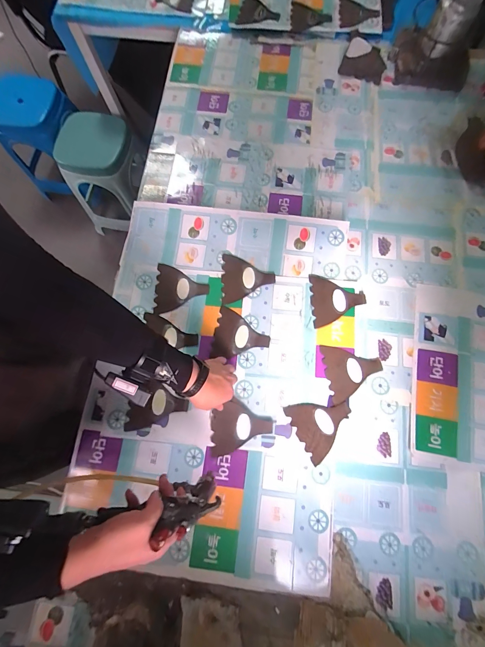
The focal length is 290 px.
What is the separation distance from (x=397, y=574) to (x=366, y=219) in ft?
2.407

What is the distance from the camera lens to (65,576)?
1.037ft

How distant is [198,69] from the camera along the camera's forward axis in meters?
0.915

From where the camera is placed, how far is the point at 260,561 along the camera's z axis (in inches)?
20.45

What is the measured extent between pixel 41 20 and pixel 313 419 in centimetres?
195.0

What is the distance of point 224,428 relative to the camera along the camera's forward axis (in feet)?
1.914

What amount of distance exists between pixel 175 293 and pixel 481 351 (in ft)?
2.239

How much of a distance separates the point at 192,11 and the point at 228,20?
123 millimetres

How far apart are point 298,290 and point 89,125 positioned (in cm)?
129.4

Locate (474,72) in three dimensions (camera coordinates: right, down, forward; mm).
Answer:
(681, -733, 833)

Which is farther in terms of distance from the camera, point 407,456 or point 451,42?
point 451,42

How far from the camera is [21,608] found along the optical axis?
582 mm

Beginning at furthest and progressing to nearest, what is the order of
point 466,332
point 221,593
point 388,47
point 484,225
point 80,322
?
point 388,47
point 484,225
point 466,332
point 221,593
point 80,322

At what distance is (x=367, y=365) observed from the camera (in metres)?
0.607

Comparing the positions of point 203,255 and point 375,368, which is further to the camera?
point 203,255

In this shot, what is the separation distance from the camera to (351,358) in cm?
60.5

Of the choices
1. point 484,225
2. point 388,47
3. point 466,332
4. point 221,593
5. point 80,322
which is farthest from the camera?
point 388,47

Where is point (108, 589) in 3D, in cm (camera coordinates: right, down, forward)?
(-23.5, 46.7, 50.9)

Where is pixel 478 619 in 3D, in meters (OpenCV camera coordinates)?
(0.408, 0.512, 0.476)

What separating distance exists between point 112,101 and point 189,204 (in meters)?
0.944

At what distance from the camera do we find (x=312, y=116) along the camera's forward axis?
0.825 m

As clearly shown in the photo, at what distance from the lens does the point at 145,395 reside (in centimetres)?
43.1

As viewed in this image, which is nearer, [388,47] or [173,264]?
[173,264]
